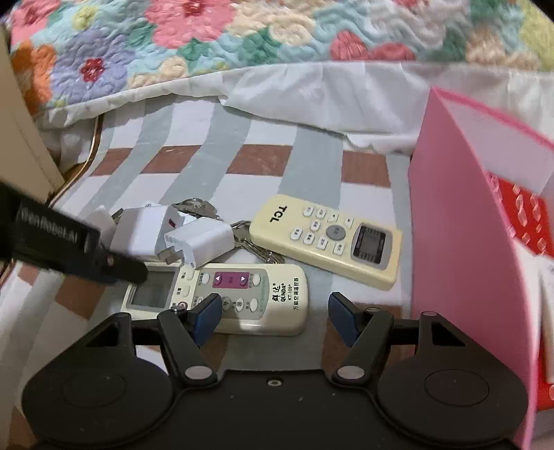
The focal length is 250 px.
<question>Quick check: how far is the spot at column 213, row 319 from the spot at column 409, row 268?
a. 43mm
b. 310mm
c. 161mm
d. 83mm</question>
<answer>c.</answer>
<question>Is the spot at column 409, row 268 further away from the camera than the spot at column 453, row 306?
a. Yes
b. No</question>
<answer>a.</answer>
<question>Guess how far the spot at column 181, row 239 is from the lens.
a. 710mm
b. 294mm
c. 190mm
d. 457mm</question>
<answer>c.</answer>
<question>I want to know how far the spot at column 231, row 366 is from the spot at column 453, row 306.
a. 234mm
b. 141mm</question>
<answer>b.</answer>
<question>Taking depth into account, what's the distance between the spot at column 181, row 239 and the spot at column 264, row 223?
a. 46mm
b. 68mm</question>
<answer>b.</answer>
